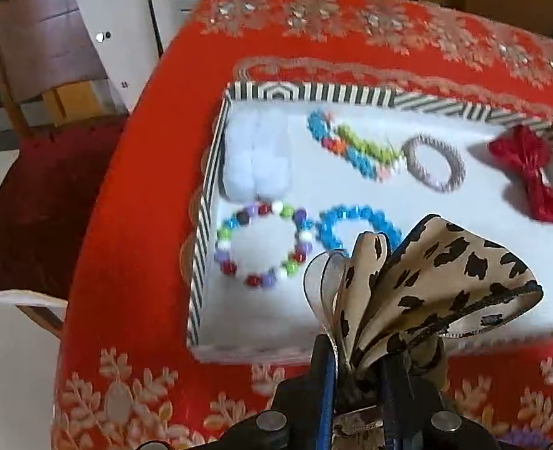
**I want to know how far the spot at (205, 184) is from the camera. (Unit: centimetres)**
25.4 cm

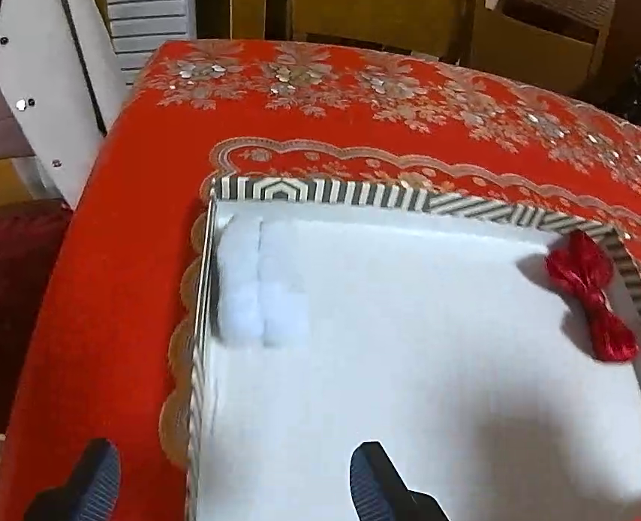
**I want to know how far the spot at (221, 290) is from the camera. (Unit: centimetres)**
23.5 cm

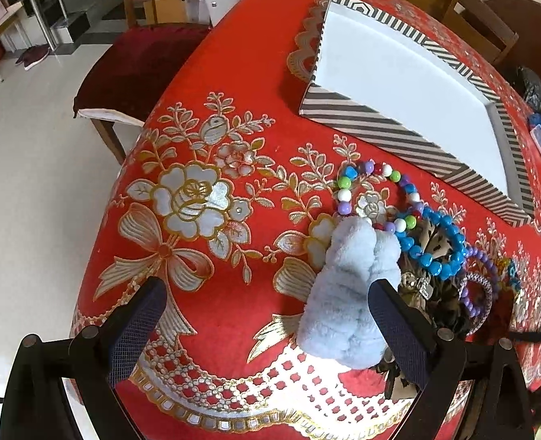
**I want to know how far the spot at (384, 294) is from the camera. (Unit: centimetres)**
9.4 cm

